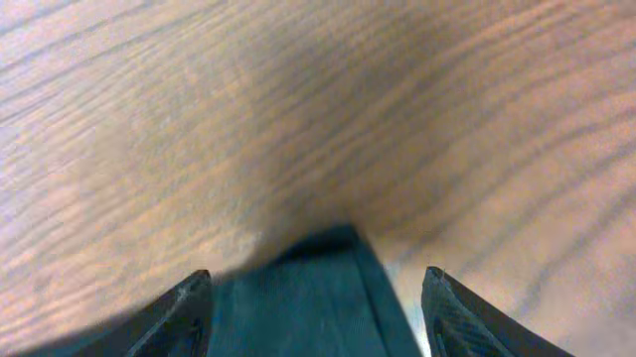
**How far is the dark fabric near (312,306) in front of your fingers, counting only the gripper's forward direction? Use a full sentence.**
Depth-wise, along the approach, the dark fabric near (312,306) lies in front of the fingers by 1.1 inches.

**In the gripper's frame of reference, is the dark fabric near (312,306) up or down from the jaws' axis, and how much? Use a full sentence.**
In the tool frame, the vertical correction needed to align with the dark fabric near (312,306) is 1.3 inches down.

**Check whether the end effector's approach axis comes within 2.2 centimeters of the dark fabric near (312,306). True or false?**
False

